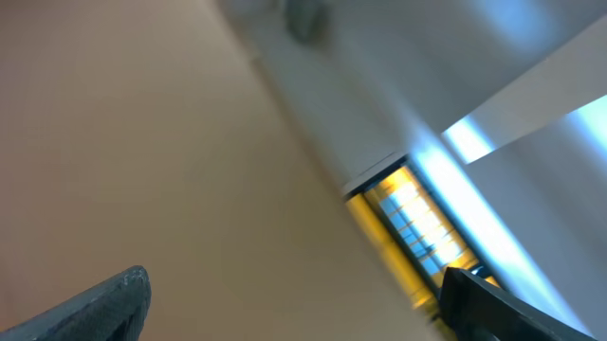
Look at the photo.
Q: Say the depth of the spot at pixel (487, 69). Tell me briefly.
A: Roughly 7.6ft from the viewpoint.
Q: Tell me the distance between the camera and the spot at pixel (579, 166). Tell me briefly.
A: 7.0ft, roughly.
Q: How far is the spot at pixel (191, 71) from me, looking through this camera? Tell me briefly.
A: 2.8ft from the camera.
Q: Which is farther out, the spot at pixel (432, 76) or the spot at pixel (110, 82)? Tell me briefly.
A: Farther: the spot at pixel (432, 76)
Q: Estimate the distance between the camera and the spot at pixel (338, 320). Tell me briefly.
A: Roughly 2.5ft.
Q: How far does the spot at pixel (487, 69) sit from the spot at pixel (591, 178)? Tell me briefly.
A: approx 3.4ft
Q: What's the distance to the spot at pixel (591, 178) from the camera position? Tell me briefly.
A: Looks like 7.0ft.
